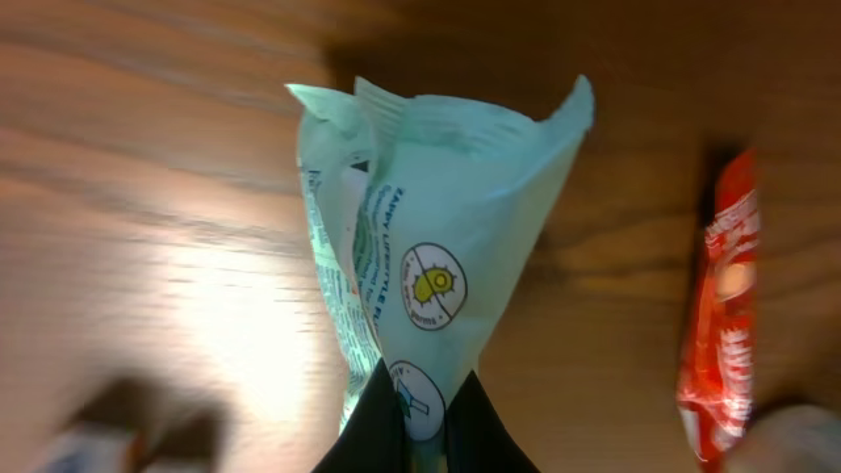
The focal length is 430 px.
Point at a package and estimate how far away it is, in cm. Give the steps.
Pixel: (716, 367)
Edges: (694, 309), (753, 312)
Apparent size = √((753 − 694)² + (312 − 309)²) = 59 px
Actual size ≈ 2.4 cm
Distance = focal length × actual size / apparent size = 430 × 2.4 / 59 = 17.5 cm
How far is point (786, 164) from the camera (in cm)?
16.6
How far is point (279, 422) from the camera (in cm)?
17.5
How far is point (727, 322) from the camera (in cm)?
17.9
